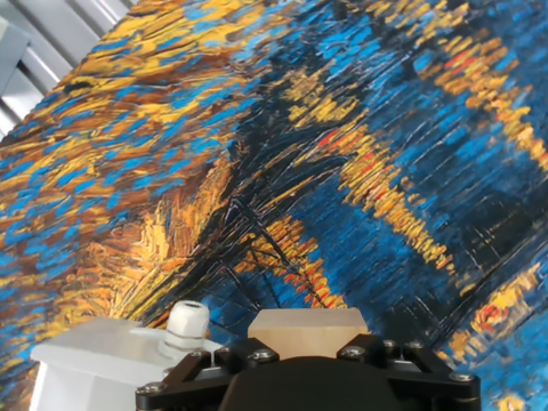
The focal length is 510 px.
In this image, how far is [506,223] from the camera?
1.644 feet

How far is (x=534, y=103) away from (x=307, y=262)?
0.275m

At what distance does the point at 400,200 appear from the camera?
0.511 meters

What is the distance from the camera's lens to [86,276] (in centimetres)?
54.3

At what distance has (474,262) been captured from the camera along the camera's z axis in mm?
504

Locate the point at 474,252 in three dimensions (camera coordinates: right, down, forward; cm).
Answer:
(20.0, 4.6, 50.4)

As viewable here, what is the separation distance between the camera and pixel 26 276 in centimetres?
54.8

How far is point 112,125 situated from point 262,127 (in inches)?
5.95

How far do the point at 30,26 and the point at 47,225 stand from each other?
201mm

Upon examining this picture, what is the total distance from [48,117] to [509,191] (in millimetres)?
470

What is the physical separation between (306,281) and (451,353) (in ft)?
0.533

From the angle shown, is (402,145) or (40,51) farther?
(40,51)

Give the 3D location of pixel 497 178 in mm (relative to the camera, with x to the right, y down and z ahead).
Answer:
(222, -28, 502)

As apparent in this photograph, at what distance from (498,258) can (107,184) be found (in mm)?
399

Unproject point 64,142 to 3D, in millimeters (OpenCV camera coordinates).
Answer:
(-211, -65, 542)

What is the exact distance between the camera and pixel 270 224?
52.5cm

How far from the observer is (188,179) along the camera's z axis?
20.91 inches

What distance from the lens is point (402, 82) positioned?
0.510 meters

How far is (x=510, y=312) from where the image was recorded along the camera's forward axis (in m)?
0.502

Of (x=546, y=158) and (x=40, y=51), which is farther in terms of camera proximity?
(x=40, y=51)

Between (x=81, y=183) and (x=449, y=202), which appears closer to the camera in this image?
(x=449, y=202)
